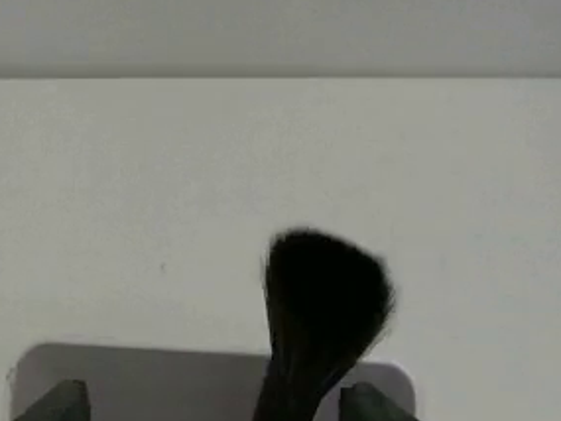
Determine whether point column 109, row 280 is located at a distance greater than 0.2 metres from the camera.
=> yes
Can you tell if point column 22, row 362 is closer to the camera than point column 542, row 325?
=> yes
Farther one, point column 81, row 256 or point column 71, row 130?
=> point column 71, row 130
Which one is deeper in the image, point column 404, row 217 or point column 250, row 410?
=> point column 404, row 217
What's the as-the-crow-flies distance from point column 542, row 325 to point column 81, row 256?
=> ~0.214 metres
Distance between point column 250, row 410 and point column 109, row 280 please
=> ~0.175 metres
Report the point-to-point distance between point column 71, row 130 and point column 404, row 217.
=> ~0.187 metres
